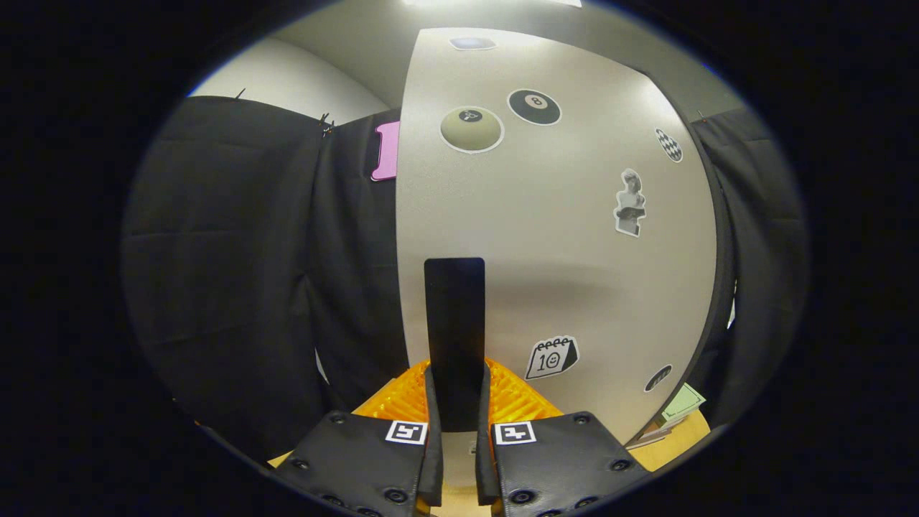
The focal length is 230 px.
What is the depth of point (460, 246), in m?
0.14
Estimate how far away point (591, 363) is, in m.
0.15
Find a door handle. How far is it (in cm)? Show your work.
Position in the image: (454, 337)
Endpoints: (429, 345), (484, 345)
Size in pixels = 484 − 429 = 55 px
True size ≈ 3.0 cm
Depth = focal length × true size / size in pixels = 230 × 3.0 / 55 = 12.5 cm
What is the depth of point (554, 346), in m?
0.15
